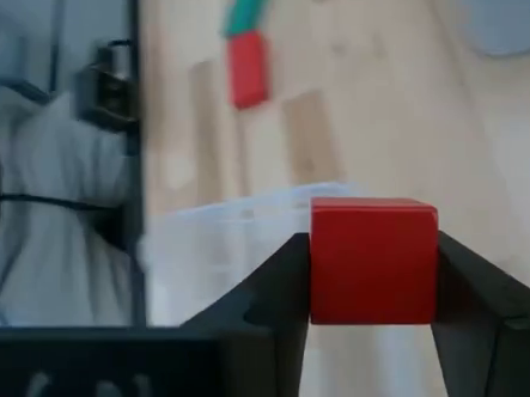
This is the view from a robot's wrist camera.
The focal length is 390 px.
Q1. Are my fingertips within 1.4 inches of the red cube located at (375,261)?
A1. Yes.

